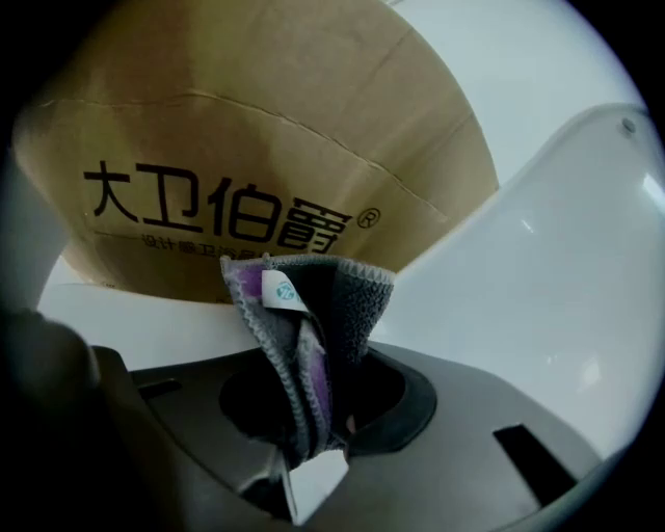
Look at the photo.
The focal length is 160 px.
How far into the scene is the spot at pixel [435, 259], counting from the camera? Reply in plain English.
About 30.7 cm from the camera.
Checking: how far is the spot at pixel [345, 175] from my camera right now? Reply in plain English.
The depth is 15.1 cm.
For my depth test, please say which of the spot at pixel [239, 135] and the spot at pixel [474, 245] is the farther object. Reply in plain English.
The spot at pixel [474, 245] is farther.
What's the straight distance from the spot at pixel [260, 221] over to the spot at pixel [354, 212]? Reply in plain English.
I'd say 11.7 cm.
